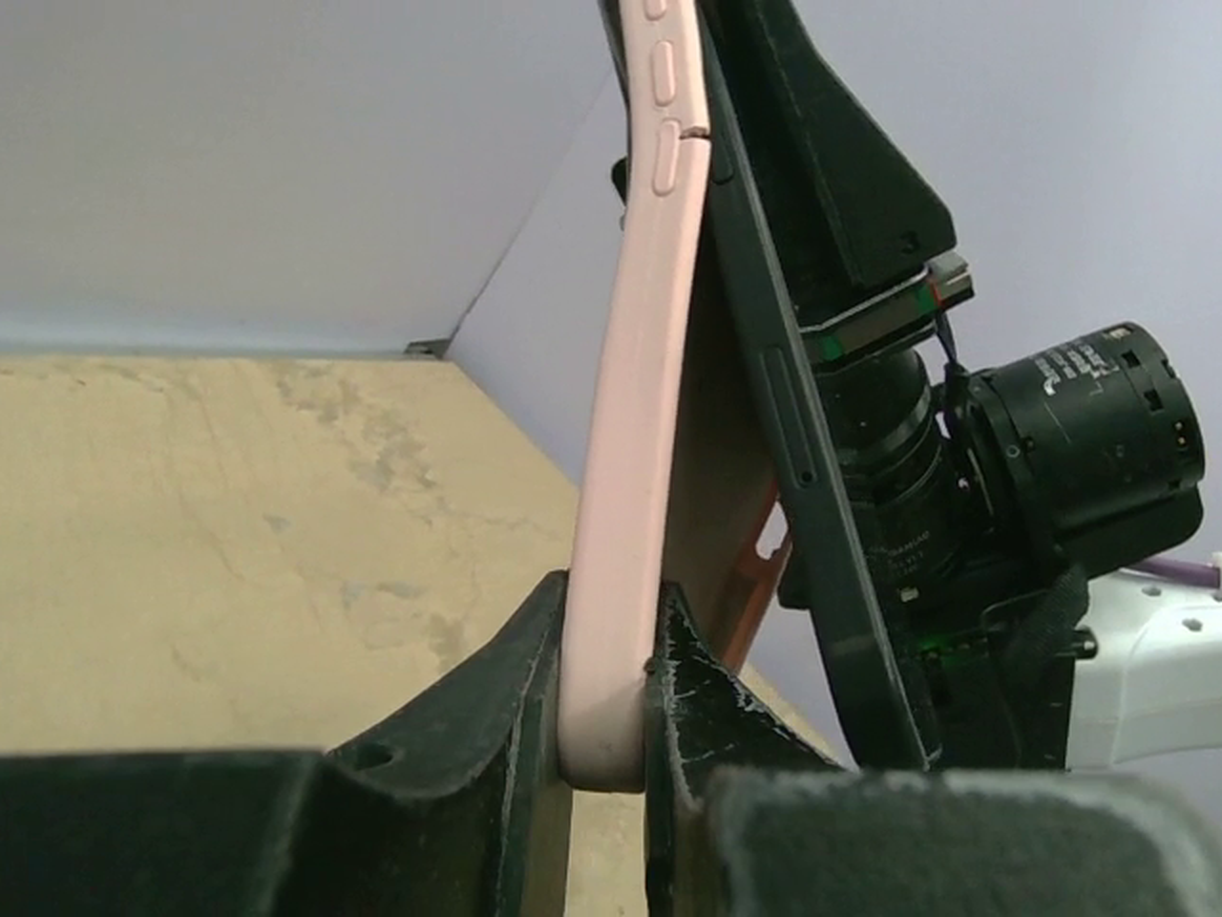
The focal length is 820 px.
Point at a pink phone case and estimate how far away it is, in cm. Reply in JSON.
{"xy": [608, 631], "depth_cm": 10.5}
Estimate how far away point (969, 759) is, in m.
0.263
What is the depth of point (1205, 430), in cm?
61.2
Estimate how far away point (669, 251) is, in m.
0.116
